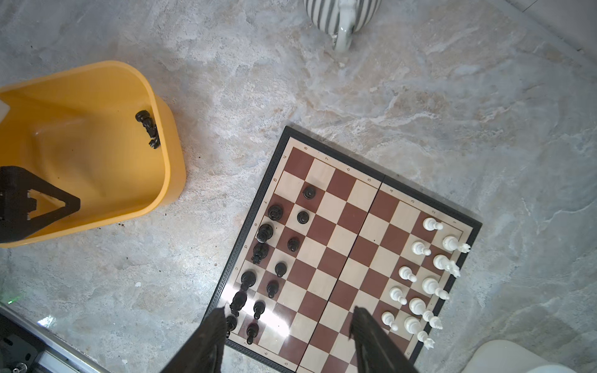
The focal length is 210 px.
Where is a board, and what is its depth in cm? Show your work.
Pixel: (367, 213)
Opposite edges: (242, 228), (410, 310)
Apparent span = √((410 - 242)² + (310 - 228)²) = 187 px
Real span ≈ 25.2 cm
Depth = focal length × real span / apparent span = 210 × 25.2 / 187 = 28.3 cm
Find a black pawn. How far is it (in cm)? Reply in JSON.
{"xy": [260, 306], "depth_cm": 28.3}
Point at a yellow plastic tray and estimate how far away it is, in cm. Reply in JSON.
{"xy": [73, 135], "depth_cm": 29.7}
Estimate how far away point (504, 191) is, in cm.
29.4
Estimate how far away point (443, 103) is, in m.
0.291
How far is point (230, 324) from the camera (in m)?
0.286
